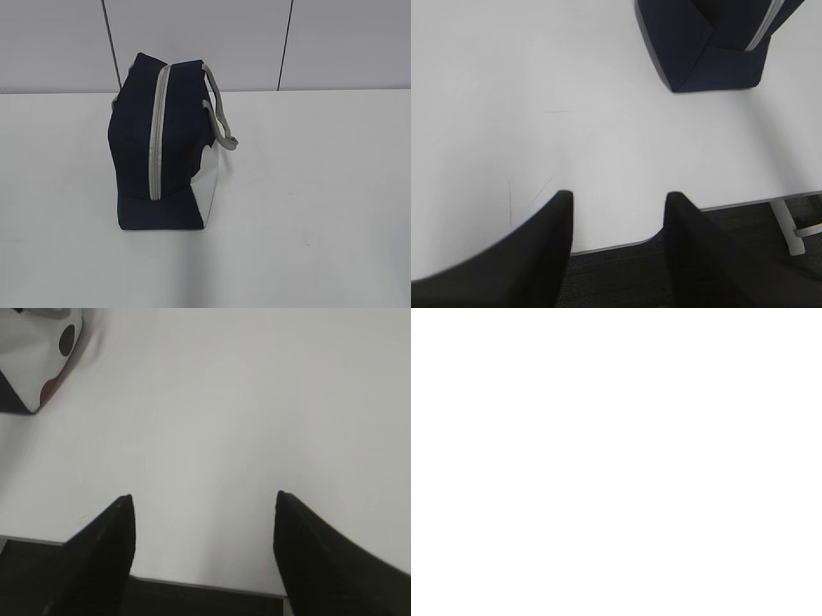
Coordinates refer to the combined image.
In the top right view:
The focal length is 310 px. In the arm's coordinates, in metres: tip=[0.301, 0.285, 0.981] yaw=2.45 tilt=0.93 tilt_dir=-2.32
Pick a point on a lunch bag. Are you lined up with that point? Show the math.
Lunch bag: pixel (700, 45)
Where the gripper would land, going straight down: (600, 298)
Gap right in the picture: about 0.106 m
Gap up in the picture: about 0.270 m
Picture right, in the arm's axes = (cos(yaw), sin(yaw)) = (cos(2.45), sin(2.45)) = (-0.770, 0.638)
Picture up, in the arm's axes = (-sin(yaw), cos(yaw)) = (-0.638, -0.770)
Move = gap right * picture right + gap up * picture up = 0.106 * (-0.770, 0.638) + 0.270 * (-0.638, -0.770) = (-0.254, -0.140) m
Target = tip + move = (0.301, 0.285) + (-0.254, -0.140) = (0.047, 0.145) m
Distance to move = sqrt((-0.254)^2 + (-0.140)^2) = 0.290 m
Lined up (within 0.02 m)? 0.290 >= 0.02, so no
